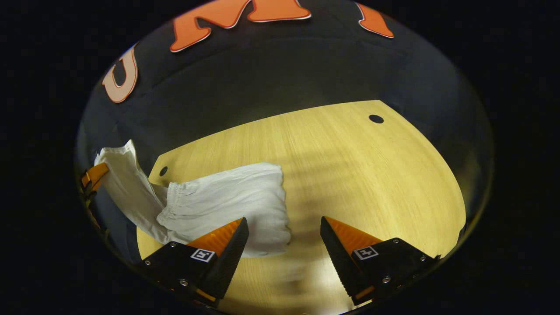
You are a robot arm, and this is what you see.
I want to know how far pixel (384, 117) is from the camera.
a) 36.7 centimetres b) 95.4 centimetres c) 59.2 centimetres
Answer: a
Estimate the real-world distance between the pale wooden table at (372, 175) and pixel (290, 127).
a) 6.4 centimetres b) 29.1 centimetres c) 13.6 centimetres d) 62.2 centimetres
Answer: b
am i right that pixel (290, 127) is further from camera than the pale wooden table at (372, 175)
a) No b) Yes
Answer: b
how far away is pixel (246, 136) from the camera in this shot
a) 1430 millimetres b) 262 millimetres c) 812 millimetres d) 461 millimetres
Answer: d
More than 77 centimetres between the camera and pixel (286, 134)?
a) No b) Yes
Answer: a
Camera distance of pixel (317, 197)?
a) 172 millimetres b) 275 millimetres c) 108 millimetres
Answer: b
